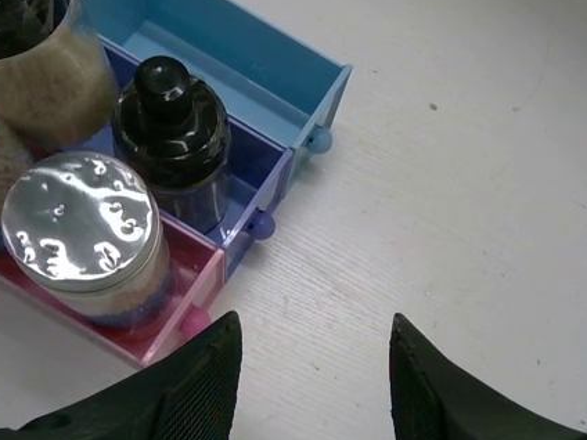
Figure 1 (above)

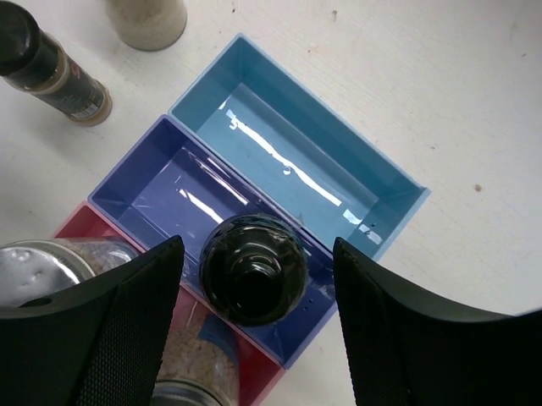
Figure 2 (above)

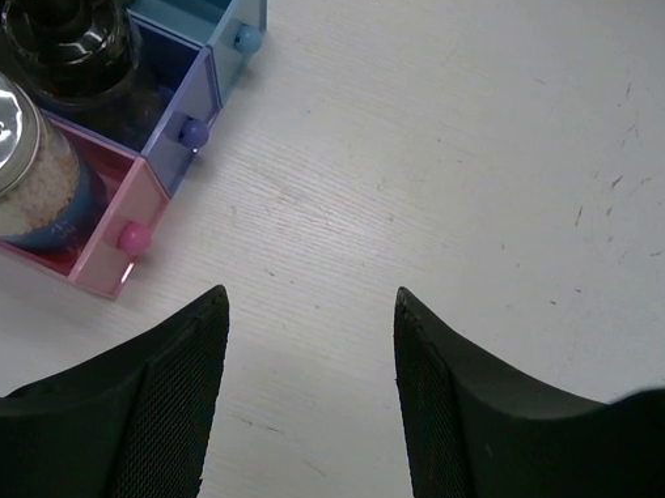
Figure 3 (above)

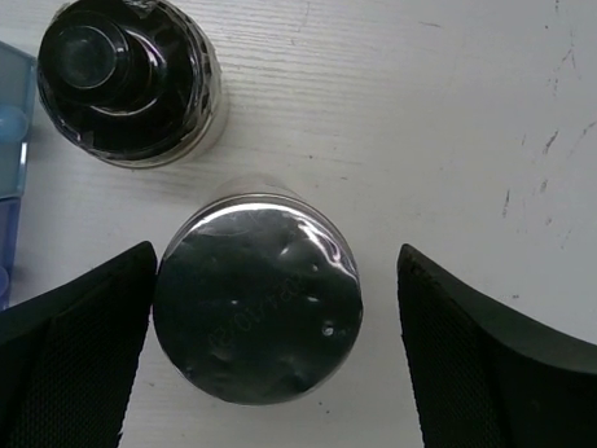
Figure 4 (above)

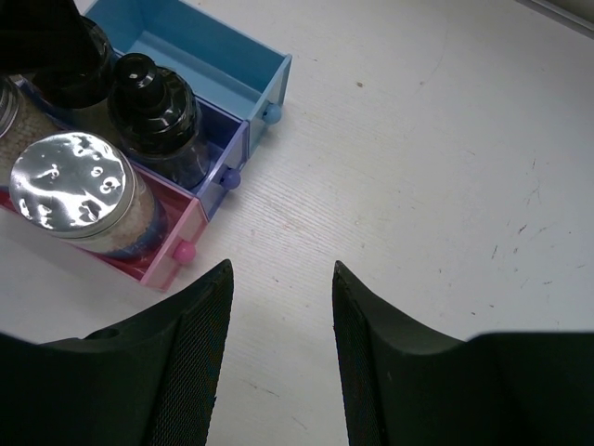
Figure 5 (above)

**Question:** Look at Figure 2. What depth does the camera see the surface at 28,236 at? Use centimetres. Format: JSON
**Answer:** {"result_cm": 27.3}

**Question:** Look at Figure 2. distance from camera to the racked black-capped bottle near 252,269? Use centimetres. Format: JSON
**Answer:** {"result_cm": 14.2}

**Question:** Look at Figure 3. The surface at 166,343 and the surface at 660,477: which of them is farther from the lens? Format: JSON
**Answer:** {"result": "surface at 166,343"}

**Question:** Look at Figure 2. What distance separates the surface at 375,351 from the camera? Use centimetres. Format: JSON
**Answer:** {"result_cm": 8.7}

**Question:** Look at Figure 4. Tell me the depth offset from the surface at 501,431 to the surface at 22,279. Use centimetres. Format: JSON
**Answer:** {"result_cm": 20.2}

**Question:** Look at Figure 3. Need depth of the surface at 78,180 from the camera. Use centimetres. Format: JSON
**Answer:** {"result_cm": 24.8}

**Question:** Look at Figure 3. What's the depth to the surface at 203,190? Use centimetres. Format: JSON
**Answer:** {"result_cm": 34.8}

